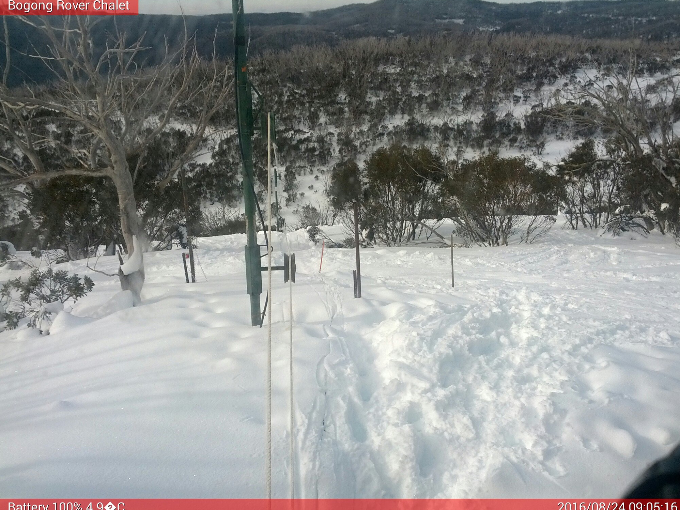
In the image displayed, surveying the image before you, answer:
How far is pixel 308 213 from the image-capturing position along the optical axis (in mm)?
20066

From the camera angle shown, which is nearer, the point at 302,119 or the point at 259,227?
the point at 259,227

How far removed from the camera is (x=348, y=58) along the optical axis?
1350 inches

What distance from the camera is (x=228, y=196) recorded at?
22049mm

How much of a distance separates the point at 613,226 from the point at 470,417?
11.8 metres

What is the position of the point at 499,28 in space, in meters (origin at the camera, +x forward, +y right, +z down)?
(43.80, 15.69, -22.24)

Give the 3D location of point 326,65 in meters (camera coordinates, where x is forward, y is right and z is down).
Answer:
(33.46, -0.99, -14.20)

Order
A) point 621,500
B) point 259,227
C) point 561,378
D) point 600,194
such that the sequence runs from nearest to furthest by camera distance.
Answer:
1. point 621,500
2. point 561,378
3. point 600,194
4. point 259,227

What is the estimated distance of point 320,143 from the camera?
27.9 meters

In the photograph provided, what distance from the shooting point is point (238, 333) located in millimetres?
4014

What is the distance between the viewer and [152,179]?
14.9 m

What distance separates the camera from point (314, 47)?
3717 centimetres

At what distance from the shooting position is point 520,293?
516cm

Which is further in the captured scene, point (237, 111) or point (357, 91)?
point (357, 91)

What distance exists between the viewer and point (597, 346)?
3344mm

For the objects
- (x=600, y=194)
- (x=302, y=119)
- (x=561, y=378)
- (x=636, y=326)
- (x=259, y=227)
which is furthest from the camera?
(x=302, y=119)

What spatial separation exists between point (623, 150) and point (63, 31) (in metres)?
14.2

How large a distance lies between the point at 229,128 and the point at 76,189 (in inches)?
297

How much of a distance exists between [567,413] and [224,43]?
10321mm

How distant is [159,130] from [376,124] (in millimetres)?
23356

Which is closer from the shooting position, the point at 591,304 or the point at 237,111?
the point at 237,111

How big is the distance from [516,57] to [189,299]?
3646cm

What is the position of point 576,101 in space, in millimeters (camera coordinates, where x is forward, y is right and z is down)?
(20347, 10828, -7045)
